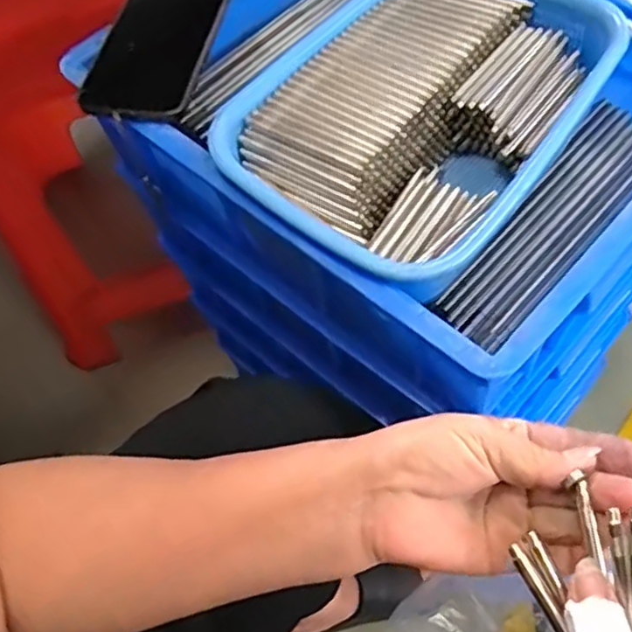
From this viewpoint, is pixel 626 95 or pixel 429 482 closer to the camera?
pixel 429 482

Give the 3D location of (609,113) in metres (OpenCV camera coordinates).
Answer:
(0.234, -0.161, 0.517)

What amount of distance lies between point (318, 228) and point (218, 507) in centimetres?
18.4

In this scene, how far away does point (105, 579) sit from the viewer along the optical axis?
0.328 metres

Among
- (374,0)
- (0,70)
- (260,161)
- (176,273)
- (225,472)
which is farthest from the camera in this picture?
(176,273)

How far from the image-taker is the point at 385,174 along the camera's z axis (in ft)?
1.552

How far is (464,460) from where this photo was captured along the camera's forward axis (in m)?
0.298

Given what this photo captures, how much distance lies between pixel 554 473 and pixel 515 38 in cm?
35.9

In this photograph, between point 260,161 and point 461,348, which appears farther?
point 260,161

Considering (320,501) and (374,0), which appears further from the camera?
(374,0)

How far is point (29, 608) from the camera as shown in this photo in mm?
334

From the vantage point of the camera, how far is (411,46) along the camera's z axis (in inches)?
20.17

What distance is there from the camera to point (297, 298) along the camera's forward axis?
0.522m

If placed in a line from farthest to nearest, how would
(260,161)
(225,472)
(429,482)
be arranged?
1. (260,161)
2. (225,472)
3. (429,482)

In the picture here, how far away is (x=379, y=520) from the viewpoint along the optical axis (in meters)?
0.300

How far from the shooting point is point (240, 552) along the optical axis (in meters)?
0.309

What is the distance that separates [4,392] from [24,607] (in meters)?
0.679

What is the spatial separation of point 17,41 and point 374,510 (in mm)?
555

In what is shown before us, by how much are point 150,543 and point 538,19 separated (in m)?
0.461

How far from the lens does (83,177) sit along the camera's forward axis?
117.8cm

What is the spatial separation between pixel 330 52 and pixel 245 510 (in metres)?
0.347

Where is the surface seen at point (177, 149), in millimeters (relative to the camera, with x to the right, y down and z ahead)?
(-91, -111, 476)

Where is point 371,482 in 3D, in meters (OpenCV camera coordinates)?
(0.026, 0.076, 0.302)
